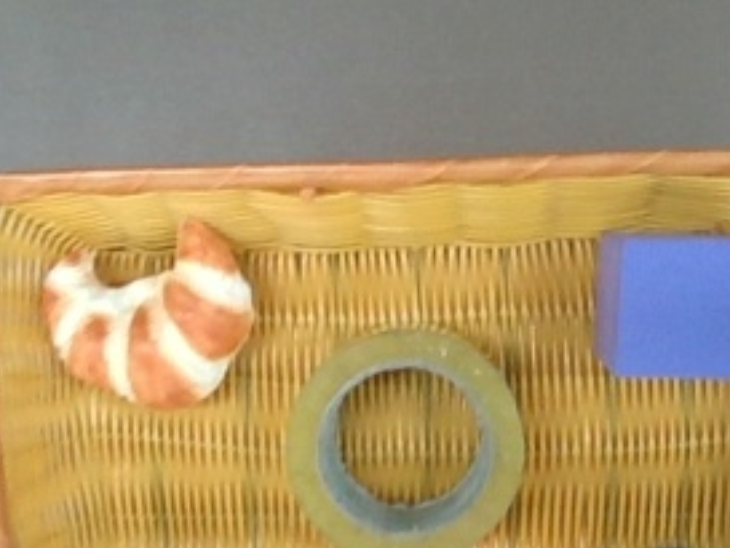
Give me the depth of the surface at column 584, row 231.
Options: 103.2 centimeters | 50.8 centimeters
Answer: 50.8 centimeters
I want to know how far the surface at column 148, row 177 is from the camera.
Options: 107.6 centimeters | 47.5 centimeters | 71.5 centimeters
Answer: 47.5 centimeters
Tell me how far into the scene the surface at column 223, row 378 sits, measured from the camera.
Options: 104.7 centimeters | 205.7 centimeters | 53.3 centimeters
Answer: 53.3 centimeters
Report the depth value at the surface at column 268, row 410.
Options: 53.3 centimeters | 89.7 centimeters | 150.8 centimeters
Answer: 53.3 centimeters
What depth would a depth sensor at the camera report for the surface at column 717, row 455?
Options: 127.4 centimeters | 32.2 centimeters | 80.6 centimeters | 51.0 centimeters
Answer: 51.0 centimeters
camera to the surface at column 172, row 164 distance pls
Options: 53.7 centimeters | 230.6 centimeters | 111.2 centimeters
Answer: 53.7 centimeters
